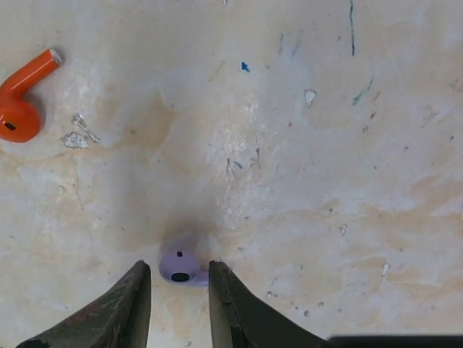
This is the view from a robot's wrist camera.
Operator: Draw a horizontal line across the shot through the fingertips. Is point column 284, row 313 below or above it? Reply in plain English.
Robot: Point column 284, row 313 appears below the fingertips in the shot.
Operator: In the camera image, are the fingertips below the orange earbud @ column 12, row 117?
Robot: Yes.
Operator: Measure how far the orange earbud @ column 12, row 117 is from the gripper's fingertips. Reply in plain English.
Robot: Straight-line range from the fingertips to the orange earbud @ column 12, row 117: 7.8 centimeters.
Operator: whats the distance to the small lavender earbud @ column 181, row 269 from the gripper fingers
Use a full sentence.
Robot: The small lavender earbud @ column 181, row 269 lies roughly 0.5 centimeters from the fingertips.
